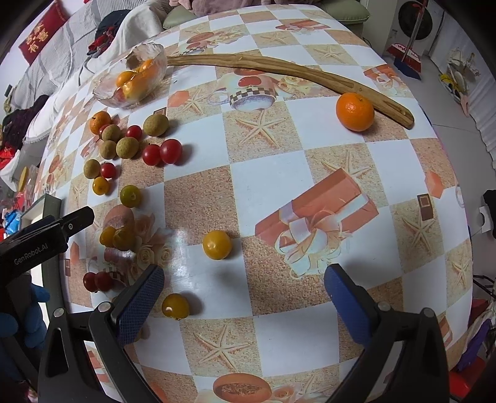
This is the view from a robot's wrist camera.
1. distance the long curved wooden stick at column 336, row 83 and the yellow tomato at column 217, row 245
20.5 centimetres
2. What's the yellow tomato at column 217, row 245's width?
2.1 centimetres
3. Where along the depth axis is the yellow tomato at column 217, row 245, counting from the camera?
13.2 centimetres
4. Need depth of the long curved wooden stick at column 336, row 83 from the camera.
15.5 centimetres
